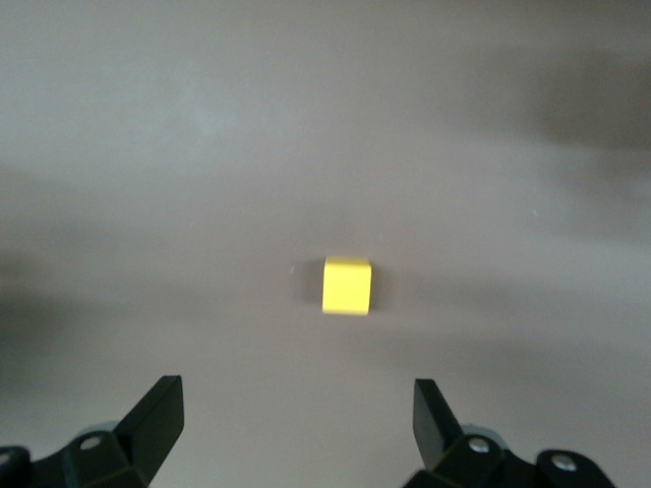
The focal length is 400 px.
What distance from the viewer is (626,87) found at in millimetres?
415

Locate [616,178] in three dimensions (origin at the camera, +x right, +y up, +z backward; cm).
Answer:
(31.7, 7.4, -42.8)

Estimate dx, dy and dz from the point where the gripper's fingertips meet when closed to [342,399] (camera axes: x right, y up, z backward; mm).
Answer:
(28, -131, -323)

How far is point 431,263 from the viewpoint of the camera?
456 mm

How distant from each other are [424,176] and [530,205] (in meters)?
0.123

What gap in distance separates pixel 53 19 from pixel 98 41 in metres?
0.056

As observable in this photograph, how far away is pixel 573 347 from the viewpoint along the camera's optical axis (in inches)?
18.02

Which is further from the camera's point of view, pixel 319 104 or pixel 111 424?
pixel 111 424

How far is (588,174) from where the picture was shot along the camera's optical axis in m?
0.430

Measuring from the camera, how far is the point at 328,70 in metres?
0.433

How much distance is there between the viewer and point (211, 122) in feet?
1.475

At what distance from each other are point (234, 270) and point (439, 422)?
38.6cm

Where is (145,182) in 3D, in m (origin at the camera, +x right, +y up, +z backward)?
(-0.216, 0.075, -0.465)

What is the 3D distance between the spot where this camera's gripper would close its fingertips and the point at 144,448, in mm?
64

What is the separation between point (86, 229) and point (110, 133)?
0.120 m

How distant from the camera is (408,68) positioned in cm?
42.7

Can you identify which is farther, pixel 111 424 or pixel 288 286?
pixel 111 424

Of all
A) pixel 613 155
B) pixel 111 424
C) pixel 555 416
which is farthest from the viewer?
pixel 111 424

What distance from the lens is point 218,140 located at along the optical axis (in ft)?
1.483

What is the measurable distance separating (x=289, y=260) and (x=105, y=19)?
0.344m

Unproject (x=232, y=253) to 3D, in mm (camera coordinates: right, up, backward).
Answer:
(-114, -10, -470)

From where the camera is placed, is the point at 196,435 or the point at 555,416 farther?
the point at 196,435

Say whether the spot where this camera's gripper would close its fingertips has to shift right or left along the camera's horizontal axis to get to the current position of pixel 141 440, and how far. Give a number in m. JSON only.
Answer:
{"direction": "left", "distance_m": 0.045}

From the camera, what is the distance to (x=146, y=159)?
461 mm

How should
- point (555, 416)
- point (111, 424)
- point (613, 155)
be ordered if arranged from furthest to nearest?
point (111, 424), point (555, 416), point (613, 155)

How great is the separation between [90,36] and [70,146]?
128mm

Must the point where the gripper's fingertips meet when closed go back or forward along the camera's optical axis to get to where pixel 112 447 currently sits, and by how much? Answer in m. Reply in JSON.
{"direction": "back", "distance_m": 0.058}
